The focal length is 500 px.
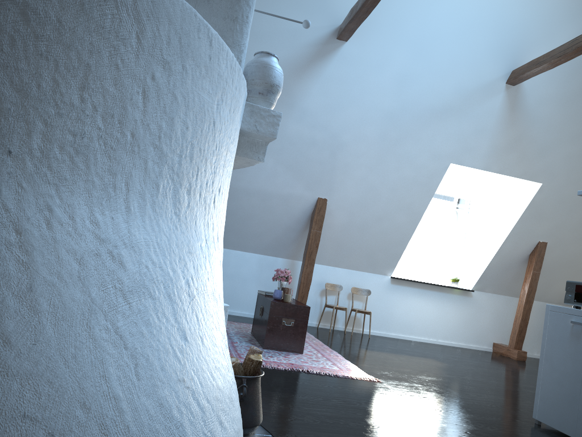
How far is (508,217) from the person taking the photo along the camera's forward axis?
25.4 ft

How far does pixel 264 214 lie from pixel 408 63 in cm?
279

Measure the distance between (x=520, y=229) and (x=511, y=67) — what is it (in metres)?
2.64

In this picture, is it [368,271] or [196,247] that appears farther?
[368,271]

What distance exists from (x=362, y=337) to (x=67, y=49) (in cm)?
680

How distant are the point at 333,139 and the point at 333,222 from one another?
1.35 meters

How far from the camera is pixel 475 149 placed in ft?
22.1

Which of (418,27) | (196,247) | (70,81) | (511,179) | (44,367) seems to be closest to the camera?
(44,367)

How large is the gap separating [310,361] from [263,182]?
9.13 ft

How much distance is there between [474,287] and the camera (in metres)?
8.31

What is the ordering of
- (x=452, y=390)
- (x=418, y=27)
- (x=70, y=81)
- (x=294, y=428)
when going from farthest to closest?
1. (x=418, y=27)
2. (x=452, y=390)
3. (x=294, y=428)
4. (x=70, y=81)

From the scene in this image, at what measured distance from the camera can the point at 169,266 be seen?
52.6 inches

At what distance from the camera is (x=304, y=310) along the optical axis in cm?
524

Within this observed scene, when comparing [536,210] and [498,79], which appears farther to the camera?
[536,210]

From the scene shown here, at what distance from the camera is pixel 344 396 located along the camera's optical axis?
3.75 metres

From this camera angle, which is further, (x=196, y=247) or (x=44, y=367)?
(x=196, y=247)

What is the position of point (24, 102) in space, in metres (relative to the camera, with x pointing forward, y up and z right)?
(1.06, 0.24, -0.56)

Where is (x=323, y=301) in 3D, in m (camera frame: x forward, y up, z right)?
(7.80, -1.29, 0.50)

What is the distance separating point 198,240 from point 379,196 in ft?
18.8

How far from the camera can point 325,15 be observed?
5.57 meters

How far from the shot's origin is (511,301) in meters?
8.49

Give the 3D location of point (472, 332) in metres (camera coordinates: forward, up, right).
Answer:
(8.31, -1.88, 2.99)

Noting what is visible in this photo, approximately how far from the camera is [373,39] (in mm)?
5761
